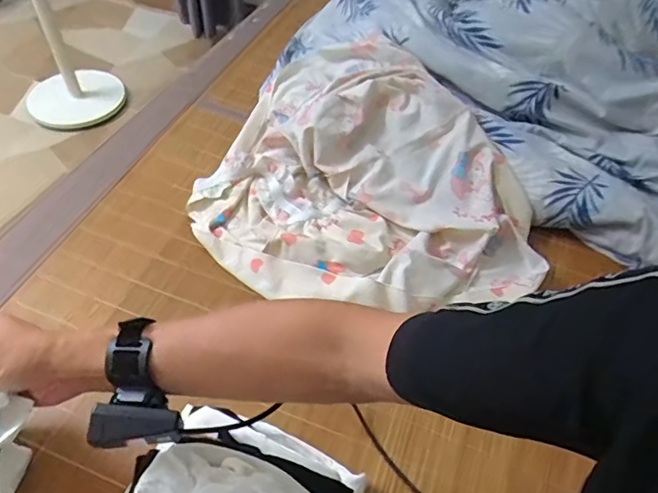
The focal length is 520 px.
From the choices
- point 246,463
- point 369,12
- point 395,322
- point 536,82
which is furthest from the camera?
point 369,12

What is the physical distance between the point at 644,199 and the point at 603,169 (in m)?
0.08

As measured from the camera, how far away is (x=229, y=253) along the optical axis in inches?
30.78

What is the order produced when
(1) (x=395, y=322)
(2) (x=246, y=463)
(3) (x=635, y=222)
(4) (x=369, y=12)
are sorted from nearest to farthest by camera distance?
(1) (x=395, y=322) < (2) (x=246, y=463) < (3) (x=635, y=222) < (4) (x=369, y=12)

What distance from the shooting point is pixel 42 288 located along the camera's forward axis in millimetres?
740

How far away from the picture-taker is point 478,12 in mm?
948

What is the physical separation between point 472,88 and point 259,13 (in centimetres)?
62.4

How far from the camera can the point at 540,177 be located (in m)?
0.85

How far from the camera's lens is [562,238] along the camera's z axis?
0.84 metres

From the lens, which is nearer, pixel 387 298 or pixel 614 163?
pixel 387 298

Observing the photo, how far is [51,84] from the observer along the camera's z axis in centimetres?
161.9

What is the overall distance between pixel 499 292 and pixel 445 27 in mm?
499

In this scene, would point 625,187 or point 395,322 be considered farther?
point 625,187

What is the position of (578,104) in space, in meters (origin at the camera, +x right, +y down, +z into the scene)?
(0.418, -0.237, 0.871)

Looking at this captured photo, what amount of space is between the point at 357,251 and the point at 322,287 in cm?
8.6

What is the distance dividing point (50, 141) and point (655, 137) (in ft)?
5.83

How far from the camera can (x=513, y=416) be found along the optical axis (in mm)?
324

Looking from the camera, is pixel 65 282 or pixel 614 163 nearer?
pixel 65 282

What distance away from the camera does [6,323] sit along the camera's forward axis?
1.460 feet

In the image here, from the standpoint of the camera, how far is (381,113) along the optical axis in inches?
35.70

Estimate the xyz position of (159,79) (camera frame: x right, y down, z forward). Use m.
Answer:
(-0.615, -0.605, 1.885)

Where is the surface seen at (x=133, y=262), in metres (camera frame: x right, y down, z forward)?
(-0.297, 0.025, 0.792)

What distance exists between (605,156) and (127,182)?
803mm
